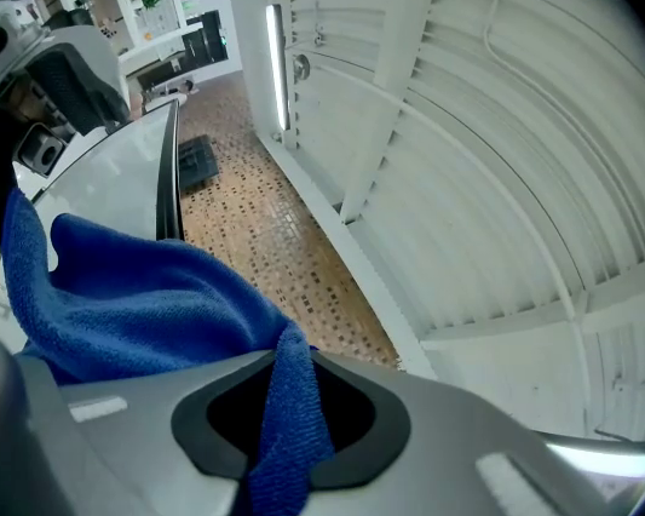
[INFO] point (316,145) camera depth: 2.06 m
[INFO] point (383,316) camera depth: 1.55 m
[INFO] point (201,332) camera depth: 0.09 m
[INFO] point (395,164) camera depth: 1.24 m
[INFO] point (225,162) camera depth: 2.22 m
[INFO] point (375,189) camera depth: 1.55 m
